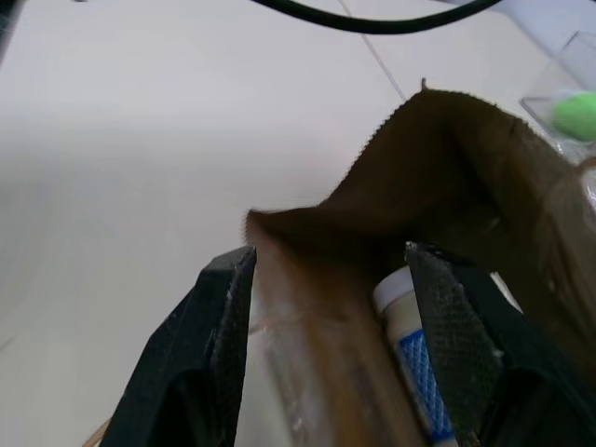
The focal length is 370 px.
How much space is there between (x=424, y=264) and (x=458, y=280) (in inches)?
0.73

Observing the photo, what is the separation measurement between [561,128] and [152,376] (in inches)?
20.67

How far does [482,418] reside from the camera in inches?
2.48

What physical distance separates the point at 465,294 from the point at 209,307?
0.156 ft

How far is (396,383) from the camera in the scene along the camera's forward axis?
161mm

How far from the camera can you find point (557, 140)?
0.438 m

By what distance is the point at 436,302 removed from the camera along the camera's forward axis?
0.270ft

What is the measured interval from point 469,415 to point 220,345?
47 mm

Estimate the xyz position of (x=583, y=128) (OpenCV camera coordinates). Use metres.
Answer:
(0.329, -0.107, 0.411)

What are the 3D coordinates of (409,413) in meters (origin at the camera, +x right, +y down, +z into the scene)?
(0.050, 0.080, 0.155)

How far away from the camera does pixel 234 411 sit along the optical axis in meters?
0.072

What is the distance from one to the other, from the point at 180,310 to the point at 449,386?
0.055 m

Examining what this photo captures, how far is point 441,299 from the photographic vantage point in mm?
79

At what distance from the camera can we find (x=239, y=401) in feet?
0.251

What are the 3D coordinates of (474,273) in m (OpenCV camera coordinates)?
(0.037, 0.010, 0.074)

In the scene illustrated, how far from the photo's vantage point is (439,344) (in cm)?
8.0

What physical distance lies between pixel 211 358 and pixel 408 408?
0.417 ft

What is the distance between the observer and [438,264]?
8.1 cm
